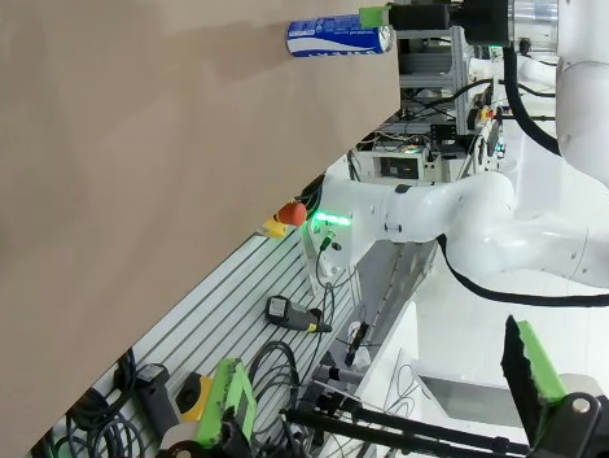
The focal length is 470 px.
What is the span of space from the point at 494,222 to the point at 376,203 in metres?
0.24

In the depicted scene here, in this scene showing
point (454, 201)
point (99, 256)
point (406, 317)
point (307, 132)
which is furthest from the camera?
point (406, 317)

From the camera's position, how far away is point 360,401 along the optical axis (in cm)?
104.2

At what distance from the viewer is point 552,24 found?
40.8cm

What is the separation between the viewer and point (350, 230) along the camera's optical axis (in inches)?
36.67

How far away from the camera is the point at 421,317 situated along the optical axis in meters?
4.00

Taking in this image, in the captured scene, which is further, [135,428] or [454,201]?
[454,201]

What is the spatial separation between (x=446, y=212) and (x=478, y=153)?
1967mm

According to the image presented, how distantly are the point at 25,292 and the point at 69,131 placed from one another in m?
0.13

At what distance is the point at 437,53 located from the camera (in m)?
2.68

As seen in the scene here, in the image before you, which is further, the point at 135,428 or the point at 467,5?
the point at 135,428

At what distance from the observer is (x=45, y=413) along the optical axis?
33.2 cm

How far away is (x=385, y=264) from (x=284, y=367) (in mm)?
2900

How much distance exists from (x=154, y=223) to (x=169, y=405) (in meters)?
0.30

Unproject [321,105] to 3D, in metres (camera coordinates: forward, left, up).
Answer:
(0.688, -0.025, 0.185)

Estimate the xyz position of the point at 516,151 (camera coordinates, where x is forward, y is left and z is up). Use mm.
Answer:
(2472, -1204, 451)

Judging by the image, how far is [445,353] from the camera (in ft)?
11.64

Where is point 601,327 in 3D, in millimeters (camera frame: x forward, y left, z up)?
(3207, -2389, -801)

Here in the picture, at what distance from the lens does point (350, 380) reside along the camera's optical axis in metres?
1.12

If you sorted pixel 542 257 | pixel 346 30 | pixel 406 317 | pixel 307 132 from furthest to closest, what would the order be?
pixel 406 317
pixel 542 257
pixel 307 132
pixel 346 30

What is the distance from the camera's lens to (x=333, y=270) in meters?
1.01

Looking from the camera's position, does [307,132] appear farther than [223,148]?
Yes

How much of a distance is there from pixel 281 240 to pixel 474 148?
204.4cm
